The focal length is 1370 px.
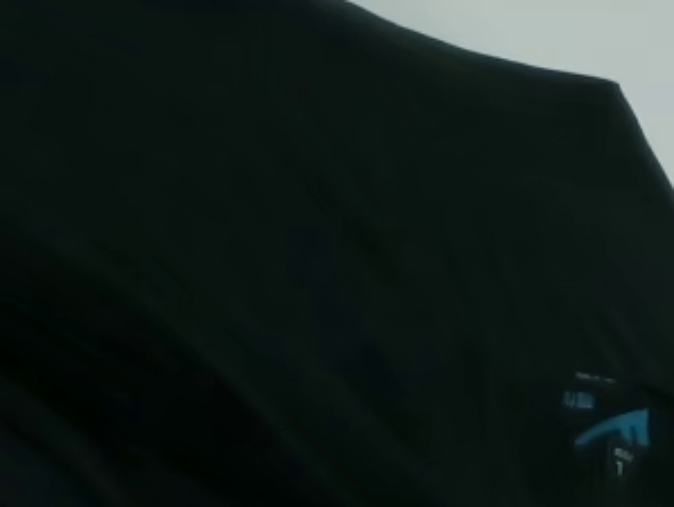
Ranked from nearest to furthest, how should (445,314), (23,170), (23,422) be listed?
1. (23,422)
2. (23,170)
3. (445,314)

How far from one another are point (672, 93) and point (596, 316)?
0.395m

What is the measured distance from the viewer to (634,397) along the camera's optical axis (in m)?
0.474

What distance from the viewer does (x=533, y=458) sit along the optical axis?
15.70 inches

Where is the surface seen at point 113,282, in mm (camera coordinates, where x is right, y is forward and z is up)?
(-48, 295, -6)

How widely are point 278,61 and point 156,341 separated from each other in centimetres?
20.5

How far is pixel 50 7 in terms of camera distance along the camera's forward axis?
1.286ft

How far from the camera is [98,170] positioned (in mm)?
352

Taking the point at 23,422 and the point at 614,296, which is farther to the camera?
the point at 614,296

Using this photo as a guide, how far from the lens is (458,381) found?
1.318 feet

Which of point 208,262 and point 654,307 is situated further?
point 654,307

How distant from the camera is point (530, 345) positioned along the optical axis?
45.4 cm

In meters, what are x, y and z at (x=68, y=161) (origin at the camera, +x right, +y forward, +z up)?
(-0.068, 0.345, 0.023)

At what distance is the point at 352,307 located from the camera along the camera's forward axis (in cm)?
39.2

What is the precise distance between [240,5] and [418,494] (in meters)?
0.217

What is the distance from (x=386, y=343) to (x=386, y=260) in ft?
0.139

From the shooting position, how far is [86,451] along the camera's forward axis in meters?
0.267

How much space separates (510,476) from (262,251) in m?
0.093

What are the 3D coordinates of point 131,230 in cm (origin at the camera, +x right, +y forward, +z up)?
(-5.1, 34.0, 0.6)

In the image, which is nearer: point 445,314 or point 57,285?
point 57,285

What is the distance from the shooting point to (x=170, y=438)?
289 millimetres

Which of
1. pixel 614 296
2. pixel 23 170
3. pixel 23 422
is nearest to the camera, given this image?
pixel 23 422

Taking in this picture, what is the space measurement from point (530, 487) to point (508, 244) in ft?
0.454
